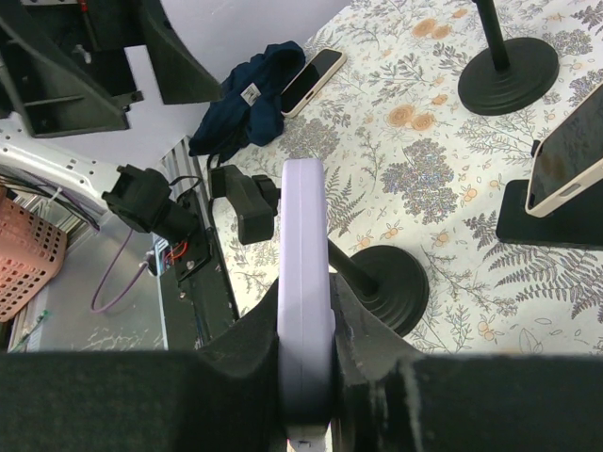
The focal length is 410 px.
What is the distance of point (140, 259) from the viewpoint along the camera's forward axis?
0.772 meters

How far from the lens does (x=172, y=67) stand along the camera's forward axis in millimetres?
343

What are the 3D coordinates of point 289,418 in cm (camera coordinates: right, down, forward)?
(-0.2, 4.1, 8.6)

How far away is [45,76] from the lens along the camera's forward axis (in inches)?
10.93

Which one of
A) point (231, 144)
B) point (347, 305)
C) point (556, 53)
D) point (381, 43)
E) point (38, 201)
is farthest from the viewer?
point (38, 201)

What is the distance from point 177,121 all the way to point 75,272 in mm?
399

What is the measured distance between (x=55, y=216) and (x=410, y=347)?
122.3cm

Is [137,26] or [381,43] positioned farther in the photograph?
[381,43]

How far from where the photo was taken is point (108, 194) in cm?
59.8

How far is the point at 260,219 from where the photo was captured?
27.8 cm

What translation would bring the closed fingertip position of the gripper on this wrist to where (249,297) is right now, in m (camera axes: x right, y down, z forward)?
(-0.075, 0.077, 0.409)

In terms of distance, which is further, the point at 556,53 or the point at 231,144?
the point at 231,144

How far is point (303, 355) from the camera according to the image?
86 mm

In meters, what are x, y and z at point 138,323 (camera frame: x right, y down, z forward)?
(-0.264, 0.159, 0.668)

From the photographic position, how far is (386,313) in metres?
0.411

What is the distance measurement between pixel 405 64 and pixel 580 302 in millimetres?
429

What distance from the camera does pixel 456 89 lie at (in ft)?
1.741

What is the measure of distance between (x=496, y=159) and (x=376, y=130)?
7.21 inches

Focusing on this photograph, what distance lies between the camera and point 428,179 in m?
0.484

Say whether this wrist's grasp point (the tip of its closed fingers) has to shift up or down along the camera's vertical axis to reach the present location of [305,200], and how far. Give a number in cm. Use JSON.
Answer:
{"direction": "up", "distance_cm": 2.7}

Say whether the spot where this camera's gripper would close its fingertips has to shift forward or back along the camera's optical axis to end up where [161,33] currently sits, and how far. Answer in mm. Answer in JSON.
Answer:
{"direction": "forward", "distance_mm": 186}

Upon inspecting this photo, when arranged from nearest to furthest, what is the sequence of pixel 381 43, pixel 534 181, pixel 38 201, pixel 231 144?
1. pixel 534 181
2. pixel 381 43
3. pixel 231 144
4. pixel 38 201

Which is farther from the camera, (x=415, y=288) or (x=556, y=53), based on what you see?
(x=556, y=53)

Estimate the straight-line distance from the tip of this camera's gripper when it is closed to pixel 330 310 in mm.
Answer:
55

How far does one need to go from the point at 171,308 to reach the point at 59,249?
0.509 meters

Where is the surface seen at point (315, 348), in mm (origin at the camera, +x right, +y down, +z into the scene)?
(3, 26, 87)
